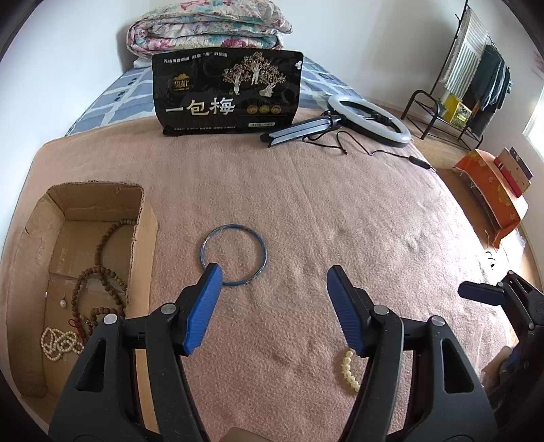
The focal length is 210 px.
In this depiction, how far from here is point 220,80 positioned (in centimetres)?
26.7

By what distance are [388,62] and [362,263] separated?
193.0 cm

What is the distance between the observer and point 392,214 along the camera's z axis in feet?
0.952

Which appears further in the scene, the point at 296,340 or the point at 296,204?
the point at 296,204

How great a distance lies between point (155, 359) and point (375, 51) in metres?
1.984

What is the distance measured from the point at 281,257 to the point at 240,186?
0.109 meters

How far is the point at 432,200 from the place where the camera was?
0.338 metres

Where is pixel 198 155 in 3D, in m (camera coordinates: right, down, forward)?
(-0.114, -0.090, 0.297)

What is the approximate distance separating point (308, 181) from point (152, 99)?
0.450 metres

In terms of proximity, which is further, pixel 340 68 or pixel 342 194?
pixel 340 68

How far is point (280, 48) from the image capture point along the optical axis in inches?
30.48

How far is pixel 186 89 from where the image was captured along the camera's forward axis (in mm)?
262

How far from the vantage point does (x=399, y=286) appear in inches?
8.53

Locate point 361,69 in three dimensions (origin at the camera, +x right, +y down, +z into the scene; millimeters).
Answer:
(728, -1195, 1316)

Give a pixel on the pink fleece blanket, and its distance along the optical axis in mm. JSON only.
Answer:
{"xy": [306, 211], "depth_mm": 265}

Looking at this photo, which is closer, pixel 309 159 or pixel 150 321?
pixel 150 321

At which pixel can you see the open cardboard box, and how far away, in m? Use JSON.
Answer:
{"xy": [142, 238], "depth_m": 0.157}

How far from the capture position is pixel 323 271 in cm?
22.0

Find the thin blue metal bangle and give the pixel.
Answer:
[234,254]

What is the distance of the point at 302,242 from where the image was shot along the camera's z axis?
9.33 inches
